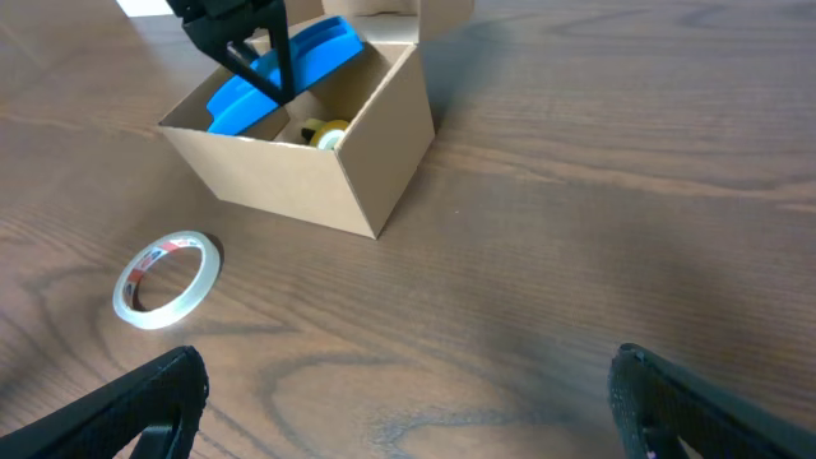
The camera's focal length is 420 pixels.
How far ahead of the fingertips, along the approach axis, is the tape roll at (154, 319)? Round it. The gripper's remaining advance to be level with the tape roll at (154, 319) is 21 centimeters.
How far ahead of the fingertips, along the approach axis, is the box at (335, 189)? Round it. The gripper's remaining advance to be level with the box at (335, 189) is 22 centimeters.
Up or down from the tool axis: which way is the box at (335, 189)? In gripper coordinates, pointing straight at the box at (335, 189) requires the gripper to move down.
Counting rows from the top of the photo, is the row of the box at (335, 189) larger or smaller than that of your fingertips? The row number is smaller for the box at (335, 189).
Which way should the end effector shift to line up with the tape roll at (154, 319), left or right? Compared with the jaws, the tape roll at (154, 319) is off to the left.
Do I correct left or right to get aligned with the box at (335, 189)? Horizontally, the box at (335, 189) is offset from the gripper to the left.
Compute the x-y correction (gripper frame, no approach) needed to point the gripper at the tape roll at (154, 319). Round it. The in-plane displacement from the gripper axis to the tape roll at (154, 319) amounts to 21 centimeters left and 14 centimeters down.
